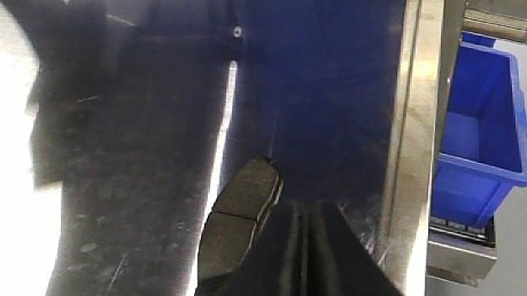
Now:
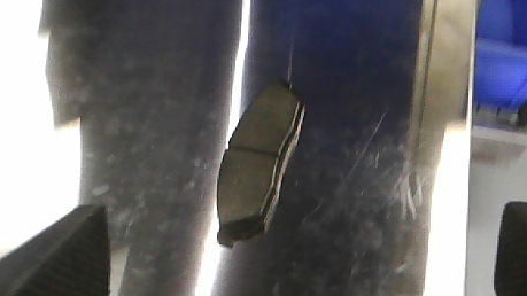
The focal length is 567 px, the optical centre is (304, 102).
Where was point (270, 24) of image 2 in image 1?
[255, 109]
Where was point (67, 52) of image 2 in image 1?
[67, 124]
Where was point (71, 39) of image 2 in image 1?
[71, 114]
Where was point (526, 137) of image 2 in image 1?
[492, 250]
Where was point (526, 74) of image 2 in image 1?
[491, 188]
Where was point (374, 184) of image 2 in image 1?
hidden
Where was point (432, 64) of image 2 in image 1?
[399, 151]
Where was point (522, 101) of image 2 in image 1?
[489, 217]
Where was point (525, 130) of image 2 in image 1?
[491, 245]
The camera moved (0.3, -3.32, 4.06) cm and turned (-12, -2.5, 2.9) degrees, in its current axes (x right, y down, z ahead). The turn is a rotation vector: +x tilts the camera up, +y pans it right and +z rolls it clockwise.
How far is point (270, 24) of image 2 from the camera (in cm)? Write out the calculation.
Match in image 1: (255, 109)
Lens distortion: small
Corrected for the turn = (255, 109) rotated by (12, 2.5, -2.9) degrees = (277, -9)
Disparity in y = -9 - 24 = -33 px
Pixels from centre = -9 - 102 = -111 px
Depth = (focal length * move down - pixels from centre * move ahead) / disparity = (567 * (-3.32) - (-111) * 4.06) / (-33) = (-1882.44 - (-450.66)) / (-33) = -1431.78 / (-33) = 43.4 cm
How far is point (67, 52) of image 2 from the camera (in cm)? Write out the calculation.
Match in image 1: (67, 124)
Lens distortion: small
Corrected for the turn = (67, 124) rotated by (12, 2.5, -2.9) degrees = (91, 16)
Disparity in y = 16 - 52 = -36 px
Pixels from centre = 16 - 102 = -86 px
Depth = (focal length * move down - pixels from centre * move ahead) / disparity = (567 * (-3.32) - (-86) * 4.06) / (-36) = (-1882.44 - (-349.16)) / (-36) = -1533.28 / (-36) = 42.6 cm
